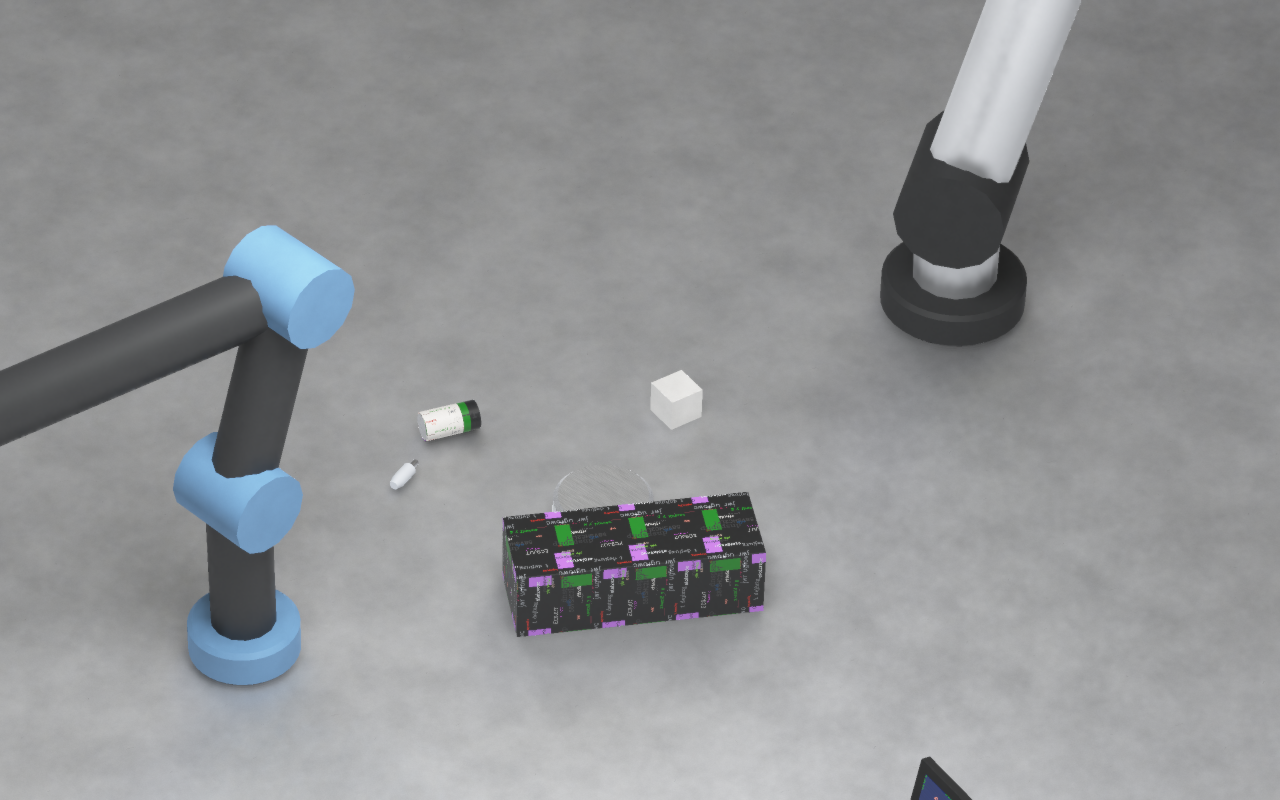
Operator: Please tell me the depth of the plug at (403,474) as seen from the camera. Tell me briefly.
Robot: 4.05 m, roughly.
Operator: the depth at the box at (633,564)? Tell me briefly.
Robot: 3.89 m, roughly.
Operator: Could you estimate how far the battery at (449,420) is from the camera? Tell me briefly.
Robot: About 4.09 m from the camera.
